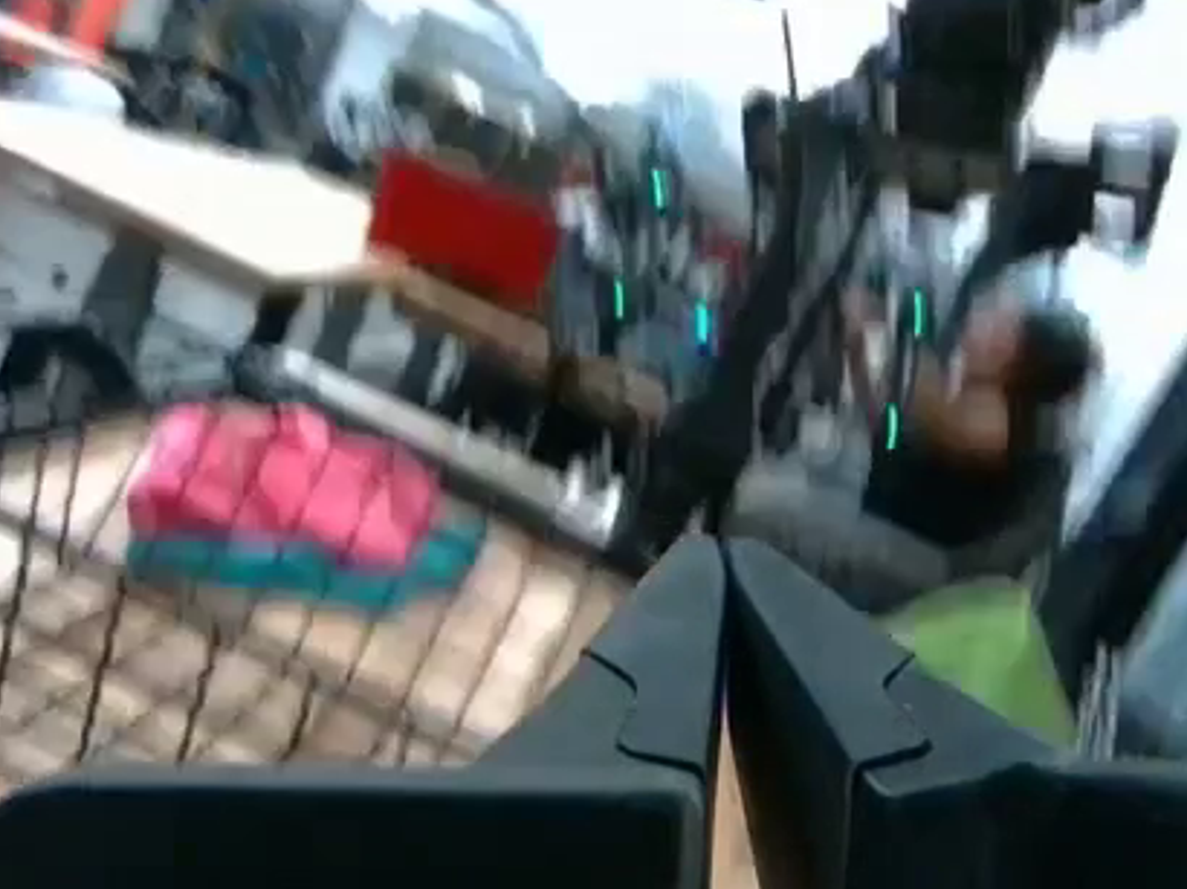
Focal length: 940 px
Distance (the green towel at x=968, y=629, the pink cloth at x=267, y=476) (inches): 17.3
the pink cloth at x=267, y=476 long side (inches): 7.4
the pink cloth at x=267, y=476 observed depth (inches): 21.8
